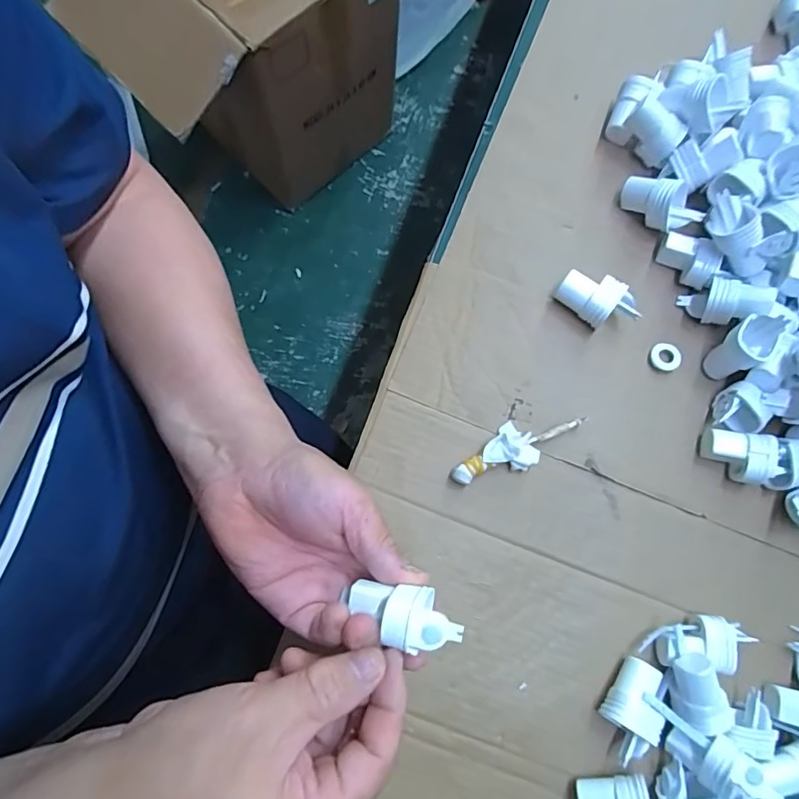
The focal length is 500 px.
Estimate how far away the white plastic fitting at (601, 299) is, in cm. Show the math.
Opposite edges: (572, 269), (636, 318)
True size: about 6.2 cm
Apparent size = sqrt((636 - 572)^2 + (318 - 269)^2) = 81 px
Distance from the camera = focal length * true size / apparent size = 500 * 6.2 / 81 = 38.3 cm
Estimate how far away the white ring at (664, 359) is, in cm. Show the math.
Opposite edges: (647, 357), (682, 357)
True size: about 2.7 cm
Apparent size = 682 - 647 = 35 px
Distance from the camera = focal length * true size / apparent size = 500 * 2.7 / 35 = 38.6 cm
